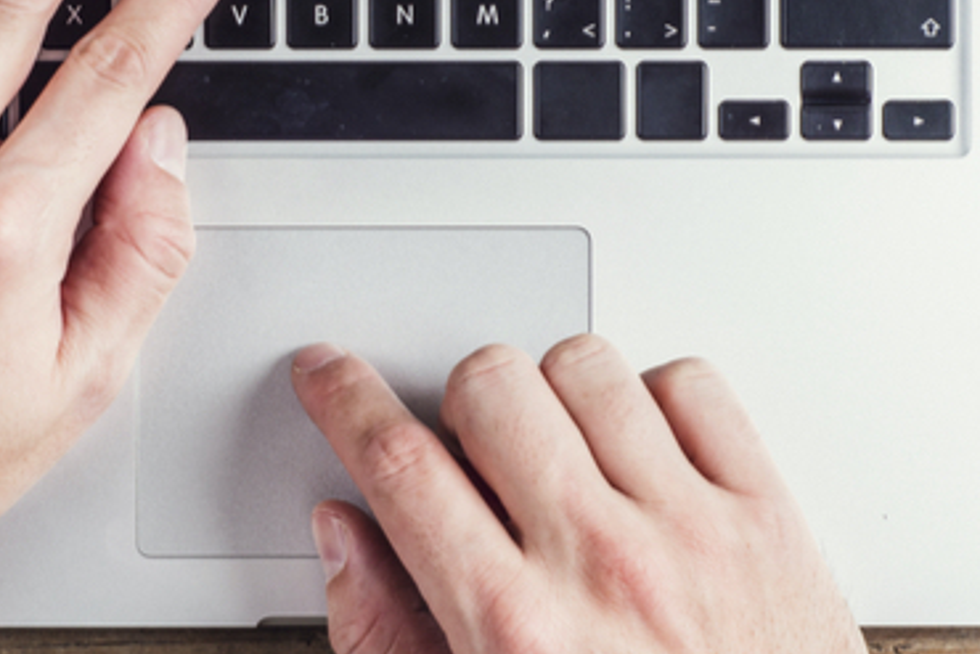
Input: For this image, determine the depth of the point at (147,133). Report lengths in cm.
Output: About 41.2 centimeters.
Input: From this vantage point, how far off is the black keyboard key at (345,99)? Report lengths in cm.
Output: 42.3 centimeters from the camera.
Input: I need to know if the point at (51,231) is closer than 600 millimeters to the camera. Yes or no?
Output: yes
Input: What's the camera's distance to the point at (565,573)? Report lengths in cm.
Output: The depth is 40.9 centimeters.
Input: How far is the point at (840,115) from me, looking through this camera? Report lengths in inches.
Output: It's 16.7 inches away.
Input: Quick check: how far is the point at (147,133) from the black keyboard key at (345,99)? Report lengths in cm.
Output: Somewhere around 4.6 centimeters.
